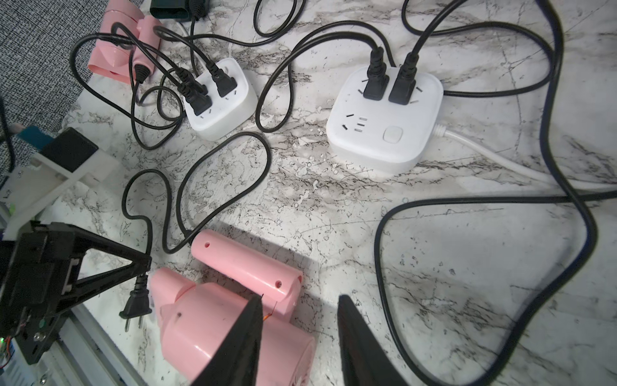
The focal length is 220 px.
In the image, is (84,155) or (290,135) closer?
(84,155)

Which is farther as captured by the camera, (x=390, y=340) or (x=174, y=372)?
(x=174, y=372)

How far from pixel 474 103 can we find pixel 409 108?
0.251 feet

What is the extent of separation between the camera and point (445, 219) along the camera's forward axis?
0.196m

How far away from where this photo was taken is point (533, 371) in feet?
0.493

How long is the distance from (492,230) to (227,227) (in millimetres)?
266

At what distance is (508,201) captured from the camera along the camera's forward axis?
0.587 feet

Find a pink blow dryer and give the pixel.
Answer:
(234, 317)

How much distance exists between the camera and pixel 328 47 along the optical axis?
305 millimetres

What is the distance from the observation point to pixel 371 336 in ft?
0.229

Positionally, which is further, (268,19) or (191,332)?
(268,19)

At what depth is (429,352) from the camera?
6.71 inches

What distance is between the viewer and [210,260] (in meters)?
0.223

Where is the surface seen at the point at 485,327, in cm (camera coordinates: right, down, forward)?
(14.1, 10.0, 16.5)

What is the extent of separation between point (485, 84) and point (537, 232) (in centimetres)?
14.2

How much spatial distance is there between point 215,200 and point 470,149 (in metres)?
0.290

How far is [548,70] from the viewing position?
20.9cm

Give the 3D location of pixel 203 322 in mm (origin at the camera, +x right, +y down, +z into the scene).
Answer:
(-79, 103, 176)
